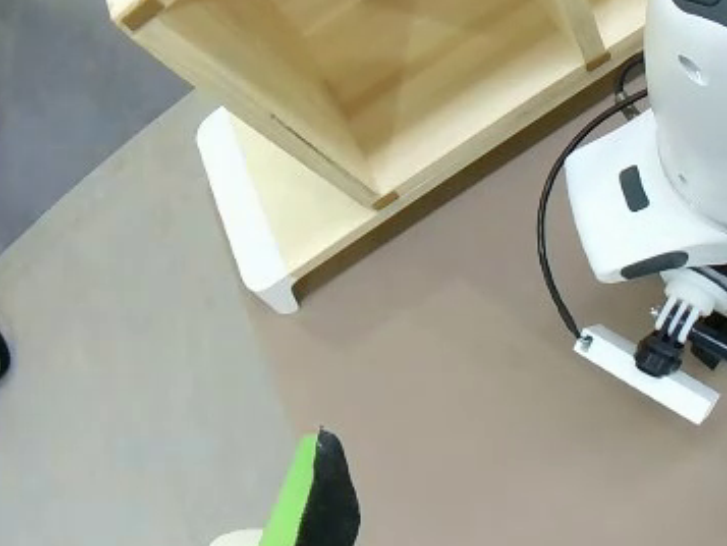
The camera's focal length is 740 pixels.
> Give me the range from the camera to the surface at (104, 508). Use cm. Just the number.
177.0
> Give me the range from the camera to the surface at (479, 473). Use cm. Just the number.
53.9
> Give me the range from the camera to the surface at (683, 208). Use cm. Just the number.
29.2
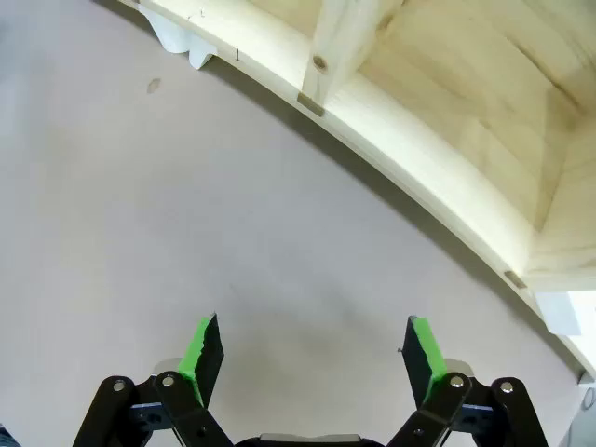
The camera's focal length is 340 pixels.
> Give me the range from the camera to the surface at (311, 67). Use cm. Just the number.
17.4
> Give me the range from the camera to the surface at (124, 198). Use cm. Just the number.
24.4
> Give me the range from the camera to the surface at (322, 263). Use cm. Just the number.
25.5
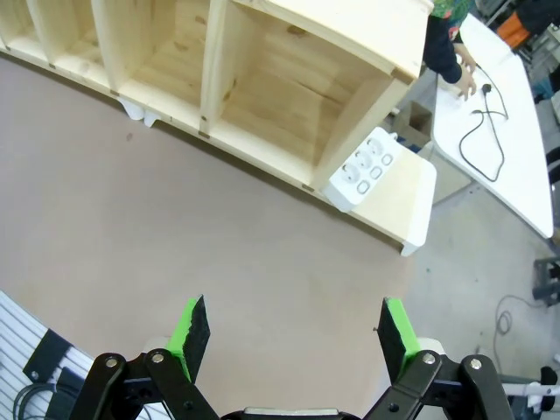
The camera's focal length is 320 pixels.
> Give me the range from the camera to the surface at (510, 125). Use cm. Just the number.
91.3
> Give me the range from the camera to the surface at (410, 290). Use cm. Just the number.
156.3
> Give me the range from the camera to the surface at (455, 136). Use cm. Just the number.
77.4
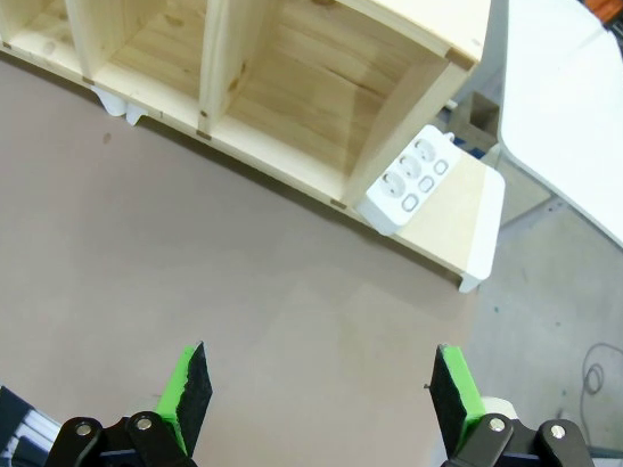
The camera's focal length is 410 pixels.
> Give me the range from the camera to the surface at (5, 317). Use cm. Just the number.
40.2
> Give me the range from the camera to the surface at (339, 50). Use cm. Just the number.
52.3
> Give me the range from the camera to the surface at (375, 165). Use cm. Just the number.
42.2
